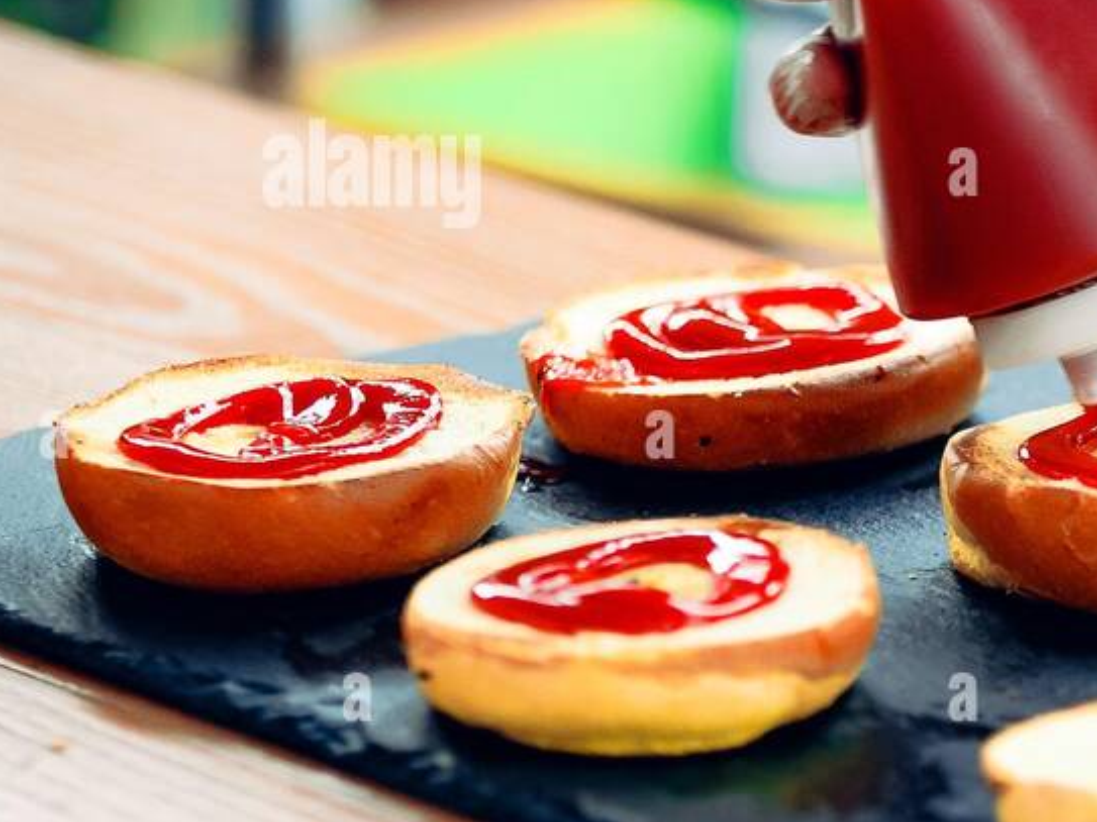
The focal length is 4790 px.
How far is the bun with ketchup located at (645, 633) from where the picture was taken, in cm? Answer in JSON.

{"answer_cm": 86.1}

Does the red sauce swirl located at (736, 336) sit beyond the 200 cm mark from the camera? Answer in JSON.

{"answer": false}

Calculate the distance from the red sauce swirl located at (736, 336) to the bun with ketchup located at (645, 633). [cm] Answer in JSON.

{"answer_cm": 15.4}

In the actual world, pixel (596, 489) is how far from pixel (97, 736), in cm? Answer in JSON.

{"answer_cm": 14.2}

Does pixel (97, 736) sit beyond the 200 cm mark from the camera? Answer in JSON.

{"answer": false}

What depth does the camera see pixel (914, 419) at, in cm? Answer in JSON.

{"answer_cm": 99.8}

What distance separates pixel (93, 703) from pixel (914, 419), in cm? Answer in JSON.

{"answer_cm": 19.2}

